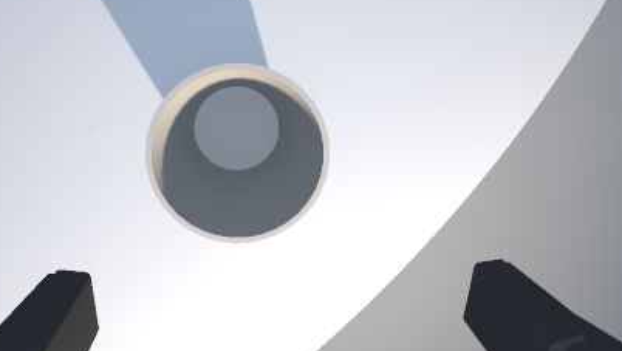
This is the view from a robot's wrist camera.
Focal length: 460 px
What's the camera depth reading for point (576, 133)?
About 134.2 centimetres.
Measure how much further back point (615, 118) is relative to the cup located at (237, 153).
About 106.8 centimetres.
Need the closer of point (319, 320) and point (361, 350) to the camera.
Point (319, 320).
Camera distance of point (242, 169)?
About 29.7 centimetres.
Point (13, 53) — depth?
About 25.6 centimetres.
200 centimetres: is point (570, 189) farther than that from the camera?
Nope.
How long would a straight line from point (361, 350) to the cup located at (237, 153) be?
About 125.6 centimetres.
how far is it point (570, 189) to point (13, 53)
About 155.8 centimetres.
